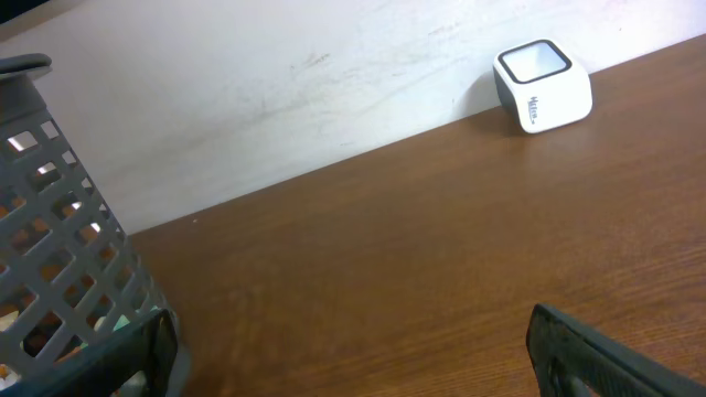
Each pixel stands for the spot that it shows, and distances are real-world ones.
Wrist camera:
distance between the spot at <389, 213> and the spot at <116, 279>: 28.9 cm
the spot at <268, 147> distance from lens: 63.7 cm
camera-to-spot at <248, 82> distance: 58.5 cm
estimated depth of the spot at <389, 213>: 44.7 cm
the spot at <438, 333> depth value: 28.1 cm
Distance (the spot at <268, 147>, the spot at <438, 333>): 46.2 cm
the spot at <185, 65> distance from lens: 57.5 cm
distance from camera to the spot at <231, 379>: 31.6 cm
